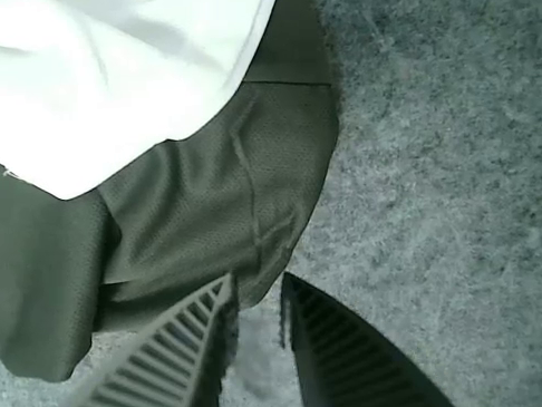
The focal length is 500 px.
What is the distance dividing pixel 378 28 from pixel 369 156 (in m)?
0.048

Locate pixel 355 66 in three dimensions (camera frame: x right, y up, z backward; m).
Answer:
(0.031, 0.051, -0.187)

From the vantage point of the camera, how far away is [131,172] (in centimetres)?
17.0

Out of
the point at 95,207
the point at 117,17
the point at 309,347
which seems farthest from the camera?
the point at 95,207

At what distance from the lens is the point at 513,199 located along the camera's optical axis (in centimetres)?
20.3

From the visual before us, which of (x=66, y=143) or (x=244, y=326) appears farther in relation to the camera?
(x=244, y=326)

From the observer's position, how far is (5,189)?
0.617 ft

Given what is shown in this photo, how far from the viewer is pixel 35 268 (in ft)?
0.628

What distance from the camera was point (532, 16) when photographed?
18.0 cm

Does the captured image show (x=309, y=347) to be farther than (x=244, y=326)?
No

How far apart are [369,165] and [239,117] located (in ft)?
0.203

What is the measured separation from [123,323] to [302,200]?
8.3 cm

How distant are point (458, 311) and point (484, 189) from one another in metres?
0.056

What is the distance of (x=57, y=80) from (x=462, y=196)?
0.506 ft

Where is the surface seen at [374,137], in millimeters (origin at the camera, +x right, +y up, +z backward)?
(40, 26, -196)

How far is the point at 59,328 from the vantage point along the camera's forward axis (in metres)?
0.181

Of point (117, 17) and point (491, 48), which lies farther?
point (491, 48)

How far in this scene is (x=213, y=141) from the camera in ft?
0.552

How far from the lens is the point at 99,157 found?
0.161 meters

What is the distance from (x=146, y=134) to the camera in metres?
0.159

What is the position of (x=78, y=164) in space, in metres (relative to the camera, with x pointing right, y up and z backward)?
(-0.061, 0.012, -0.162)

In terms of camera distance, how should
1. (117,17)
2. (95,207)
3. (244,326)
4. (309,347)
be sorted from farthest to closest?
1. (244,326)
2. (95,207)
3. (117,17)
4. (309,347)
